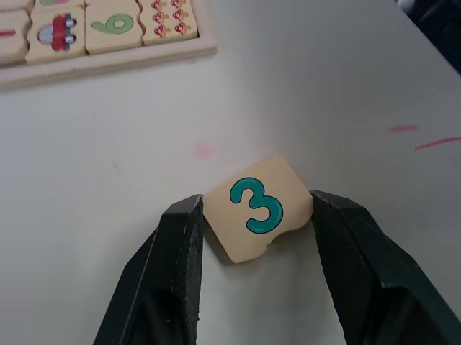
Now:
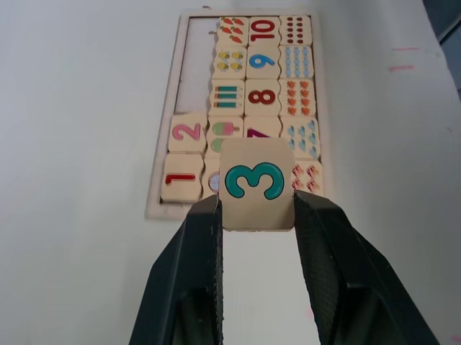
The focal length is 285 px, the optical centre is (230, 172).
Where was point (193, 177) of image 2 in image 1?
[13, 32]
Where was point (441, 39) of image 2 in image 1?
out of view
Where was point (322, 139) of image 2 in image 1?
out of view
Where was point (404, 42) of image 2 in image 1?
out of view
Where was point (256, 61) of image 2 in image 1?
out of view
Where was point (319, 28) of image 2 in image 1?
out of view
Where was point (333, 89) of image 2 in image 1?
out of view
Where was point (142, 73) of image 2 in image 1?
out of view
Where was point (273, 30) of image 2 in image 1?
out of view
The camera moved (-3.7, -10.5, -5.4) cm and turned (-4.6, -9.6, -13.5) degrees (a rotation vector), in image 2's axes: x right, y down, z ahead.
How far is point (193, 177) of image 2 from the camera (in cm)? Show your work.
Match in image 1: (13, 32)
Lens distortion: too large to triangulate
Depth: about 20.1 cm
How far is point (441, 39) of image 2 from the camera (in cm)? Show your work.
Match in image 1: out of view, so can't triangulate
Depth: about 24.4 cm
